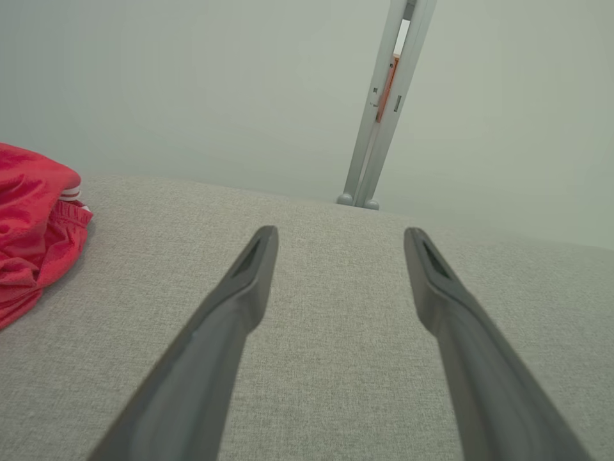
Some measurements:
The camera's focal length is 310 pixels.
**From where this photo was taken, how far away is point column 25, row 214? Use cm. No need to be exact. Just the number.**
24

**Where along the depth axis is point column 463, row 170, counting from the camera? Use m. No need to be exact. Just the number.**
0.77

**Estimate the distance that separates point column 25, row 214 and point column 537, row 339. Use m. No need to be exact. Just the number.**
0.46

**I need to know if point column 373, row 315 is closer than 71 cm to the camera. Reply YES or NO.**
YES

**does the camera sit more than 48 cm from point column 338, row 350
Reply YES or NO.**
NO

